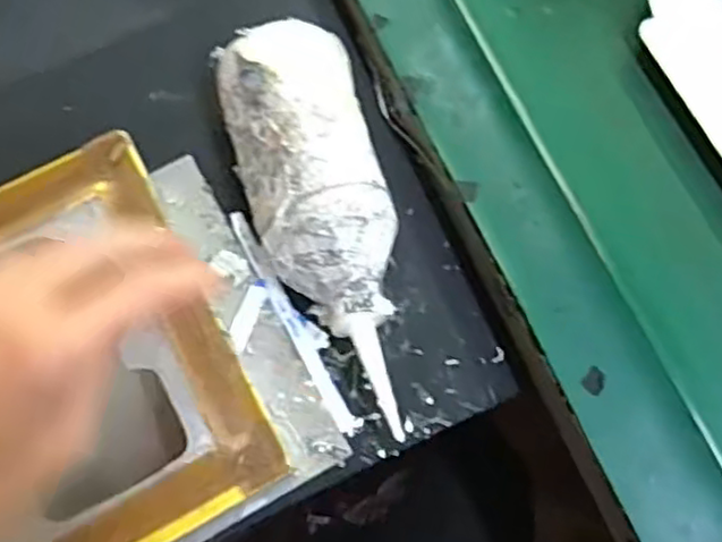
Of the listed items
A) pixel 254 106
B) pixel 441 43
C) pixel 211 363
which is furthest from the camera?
pixel 441 43

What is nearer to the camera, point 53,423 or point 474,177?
point 53,423

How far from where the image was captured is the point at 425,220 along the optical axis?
0.458m

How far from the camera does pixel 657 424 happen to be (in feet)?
1.294

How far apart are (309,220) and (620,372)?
0.596 feet

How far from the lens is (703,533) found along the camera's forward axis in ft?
1.237

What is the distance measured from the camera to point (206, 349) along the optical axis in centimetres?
37.1

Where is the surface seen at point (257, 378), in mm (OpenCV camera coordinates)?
(-56, 59, 424)

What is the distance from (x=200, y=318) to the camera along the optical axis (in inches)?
14.74

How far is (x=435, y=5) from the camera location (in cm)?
46.3

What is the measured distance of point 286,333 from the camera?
0.432 m

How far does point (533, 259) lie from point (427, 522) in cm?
26.1

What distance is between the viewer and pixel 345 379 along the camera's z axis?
426 mm

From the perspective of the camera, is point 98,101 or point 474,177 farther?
point 98,101

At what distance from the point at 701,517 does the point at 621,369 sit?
0.083 m

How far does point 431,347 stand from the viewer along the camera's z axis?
1.398ft

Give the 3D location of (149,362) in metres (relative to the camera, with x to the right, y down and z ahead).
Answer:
(-0.100, 0.043, 0.369)

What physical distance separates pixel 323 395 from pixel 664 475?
0.184 meters

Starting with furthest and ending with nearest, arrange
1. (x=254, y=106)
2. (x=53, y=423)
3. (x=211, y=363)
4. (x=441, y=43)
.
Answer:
1. (x=441, y=43)
2. (x=254, y=106)
3. (x=211, y=363)
4. (x=53, y=423)

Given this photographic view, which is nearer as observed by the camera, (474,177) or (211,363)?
(211,363)

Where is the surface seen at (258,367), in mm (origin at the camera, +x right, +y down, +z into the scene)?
(-56, 54, 426)

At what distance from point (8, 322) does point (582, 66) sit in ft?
1.126

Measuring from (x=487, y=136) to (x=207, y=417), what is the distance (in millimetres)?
219
